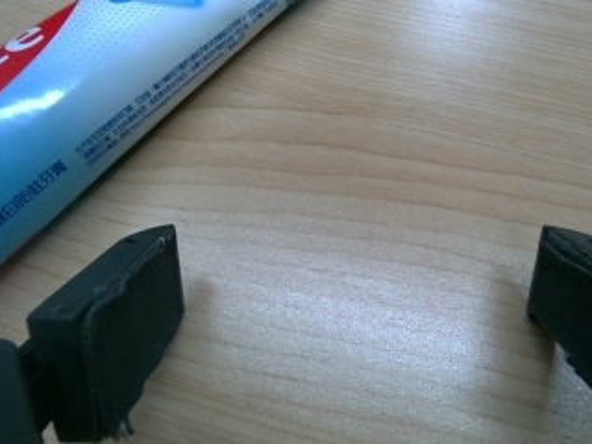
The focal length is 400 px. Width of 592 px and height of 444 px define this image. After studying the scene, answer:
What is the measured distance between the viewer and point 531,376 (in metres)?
0.093

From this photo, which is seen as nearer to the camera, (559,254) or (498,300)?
(559,254)

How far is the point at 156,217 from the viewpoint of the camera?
118 mm

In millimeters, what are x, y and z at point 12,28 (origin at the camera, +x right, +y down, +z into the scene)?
(-108, -74, 160)

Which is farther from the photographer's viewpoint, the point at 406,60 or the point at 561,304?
the point at 406,60

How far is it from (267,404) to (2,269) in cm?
8.1

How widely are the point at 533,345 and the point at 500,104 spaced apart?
0.079 metres

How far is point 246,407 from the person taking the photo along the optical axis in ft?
0.308

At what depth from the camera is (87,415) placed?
5.9cm

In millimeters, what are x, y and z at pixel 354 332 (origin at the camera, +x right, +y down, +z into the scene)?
(15, 28, 100)

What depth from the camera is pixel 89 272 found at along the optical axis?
68 millimetres

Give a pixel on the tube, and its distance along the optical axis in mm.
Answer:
(39, 102), 100 mm

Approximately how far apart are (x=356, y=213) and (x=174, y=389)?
0.065 meters

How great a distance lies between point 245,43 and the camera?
14.2 cm

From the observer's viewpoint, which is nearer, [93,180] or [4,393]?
[4,393]

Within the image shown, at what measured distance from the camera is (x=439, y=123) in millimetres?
128

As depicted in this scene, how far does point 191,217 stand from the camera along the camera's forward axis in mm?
117

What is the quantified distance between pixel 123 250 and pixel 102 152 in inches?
1.86
